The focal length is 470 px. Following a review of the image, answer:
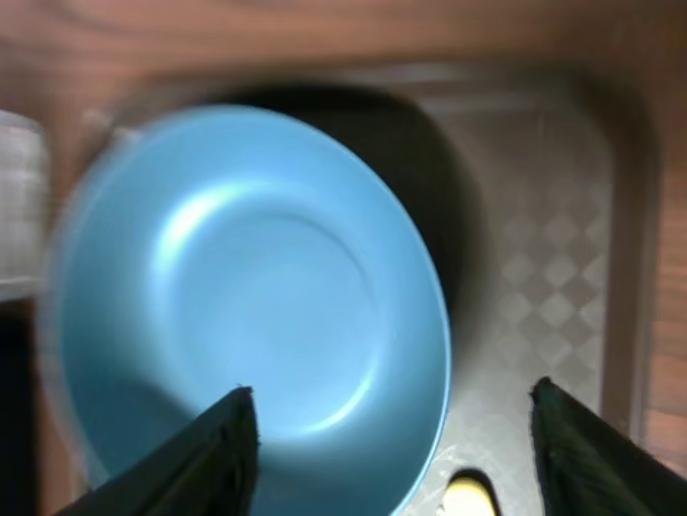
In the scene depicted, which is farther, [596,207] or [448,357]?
[596,207]

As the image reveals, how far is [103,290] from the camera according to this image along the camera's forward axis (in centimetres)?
25.5

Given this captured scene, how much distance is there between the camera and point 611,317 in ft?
0.612

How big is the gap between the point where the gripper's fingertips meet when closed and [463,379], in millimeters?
130

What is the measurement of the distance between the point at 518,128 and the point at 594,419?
6.17 inches

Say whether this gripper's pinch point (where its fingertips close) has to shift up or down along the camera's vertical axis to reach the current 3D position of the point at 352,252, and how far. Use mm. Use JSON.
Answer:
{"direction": "up", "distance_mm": 37}

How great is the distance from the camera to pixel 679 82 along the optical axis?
17.4 cm

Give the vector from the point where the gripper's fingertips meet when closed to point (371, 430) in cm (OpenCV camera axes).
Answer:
(0.5, 4.7, 12.5)

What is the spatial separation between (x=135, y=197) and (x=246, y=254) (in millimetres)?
62

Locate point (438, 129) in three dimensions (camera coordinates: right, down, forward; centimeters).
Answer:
(4.4, -5.9, 21.2)

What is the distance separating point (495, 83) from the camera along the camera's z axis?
7.85 inches

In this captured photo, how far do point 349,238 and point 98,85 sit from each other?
185 mm

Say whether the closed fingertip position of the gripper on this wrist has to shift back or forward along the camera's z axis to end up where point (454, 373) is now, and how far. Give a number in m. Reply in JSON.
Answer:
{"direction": "forward", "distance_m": 0.120}

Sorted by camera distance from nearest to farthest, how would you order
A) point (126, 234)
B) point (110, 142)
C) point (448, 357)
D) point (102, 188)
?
point (448, 357) → point (102, 188) → point (126, 234) → point (110, 142)

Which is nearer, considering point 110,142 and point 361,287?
point 361,287

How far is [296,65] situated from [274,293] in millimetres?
116

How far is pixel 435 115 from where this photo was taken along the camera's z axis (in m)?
0.212

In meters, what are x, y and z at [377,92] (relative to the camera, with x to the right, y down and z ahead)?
(0.017, -0.079, 0.221)

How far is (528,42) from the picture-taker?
194mm

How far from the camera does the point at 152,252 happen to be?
26.3cm

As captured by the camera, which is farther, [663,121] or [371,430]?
[371,430]

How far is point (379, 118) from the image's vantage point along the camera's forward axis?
0.729 feet

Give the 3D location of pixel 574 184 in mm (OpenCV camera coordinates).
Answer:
(100, -32, 191)

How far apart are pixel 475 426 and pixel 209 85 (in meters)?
0.220

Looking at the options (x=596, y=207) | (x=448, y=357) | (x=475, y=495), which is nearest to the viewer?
(x=448, y=357)

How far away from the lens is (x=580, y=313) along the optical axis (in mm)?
193

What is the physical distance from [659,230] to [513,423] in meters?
0.105
